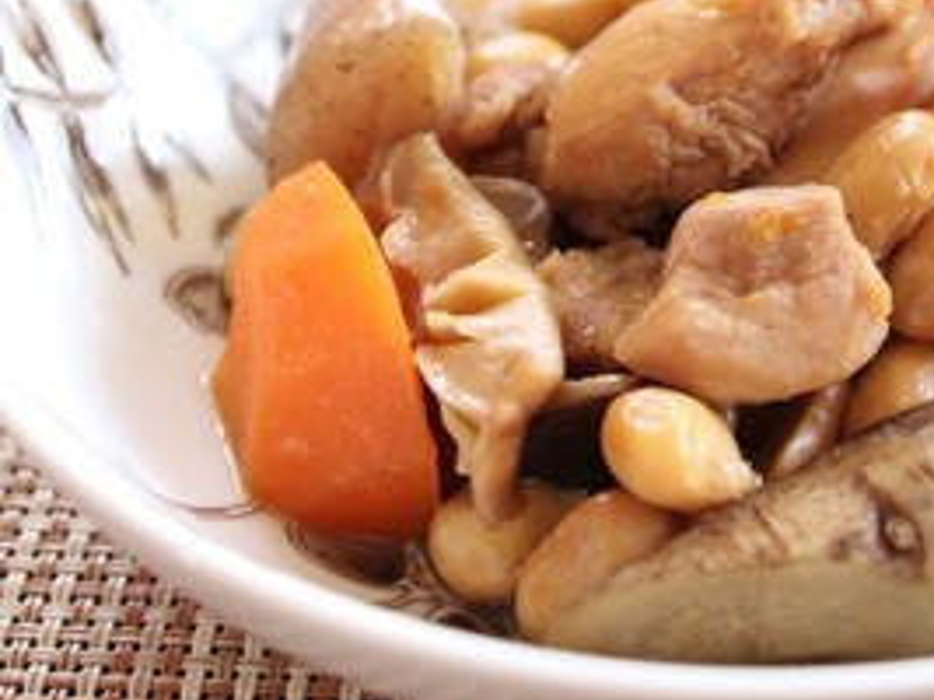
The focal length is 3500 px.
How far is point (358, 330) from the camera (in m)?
0.279
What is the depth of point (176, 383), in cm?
29.2
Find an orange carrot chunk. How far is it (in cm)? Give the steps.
Location: (323, 369)
Endpoints: (288, 176), (358, 533)
Span in pixels = √((358 - 288)² + (533 - 176)²) = 364 px
Real span ≈ 2.9 cm
Depth = focal length · real span / span in pixels = 3500 · 2.9 / 364 = 27.9 cm
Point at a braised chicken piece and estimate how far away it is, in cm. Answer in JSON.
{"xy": [708, 75], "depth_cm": 28.9}
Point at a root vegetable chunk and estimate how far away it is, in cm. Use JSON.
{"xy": [897, 540], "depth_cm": 25.3}
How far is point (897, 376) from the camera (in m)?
0.271
